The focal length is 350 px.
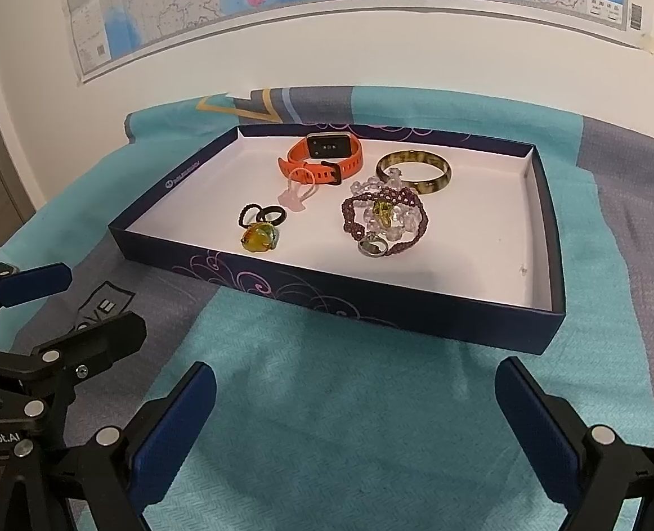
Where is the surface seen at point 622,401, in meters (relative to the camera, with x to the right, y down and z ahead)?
(0.139, 0.065, 0.109)

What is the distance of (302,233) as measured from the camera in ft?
0.768

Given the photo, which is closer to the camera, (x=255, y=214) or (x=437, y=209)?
(x=437, y=209)

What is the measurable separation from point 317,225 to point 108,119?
63.5 cm

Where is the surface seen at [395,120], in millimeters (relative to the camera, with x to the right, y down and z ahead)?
(73, -159, 347)

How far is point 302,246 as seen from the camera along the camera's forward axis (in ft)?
0.732

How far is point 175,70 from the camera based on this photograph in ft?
1.442

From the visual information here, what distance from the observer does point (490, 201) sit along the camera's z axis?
0.235 meters

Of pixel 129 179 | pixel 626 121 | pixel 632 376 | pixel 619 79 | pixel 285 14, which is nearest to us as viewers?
pixel 632 376

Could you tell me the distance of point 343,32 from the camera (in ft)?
1.060

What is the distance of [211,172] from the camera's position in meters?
0.320

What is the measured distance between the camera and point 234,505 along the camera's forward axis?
0.368ft

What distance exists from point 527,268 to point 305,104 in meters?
0.314

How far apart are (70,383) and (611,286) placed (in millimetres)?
273

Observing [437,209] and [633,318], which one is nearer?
[633,318]

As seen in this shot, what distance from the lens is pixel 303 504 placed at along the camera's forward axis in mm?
111

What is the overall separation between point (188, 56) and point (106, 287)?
0.378m

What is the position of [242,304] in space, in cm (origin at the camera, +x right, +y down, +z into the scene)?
(-4.9, 2.2, 19.4)

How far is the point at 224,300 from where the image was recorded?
19.9cm

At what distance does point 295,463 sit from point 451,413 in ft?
0.225

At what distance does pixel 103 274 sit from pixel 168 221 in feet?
0.235

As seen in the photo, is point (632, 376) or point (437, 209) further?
point (437, 209)

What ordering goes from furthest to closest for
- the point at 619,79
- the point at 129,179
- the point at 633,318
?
the point at 129,179
the point at 619,79
the point at 633,318
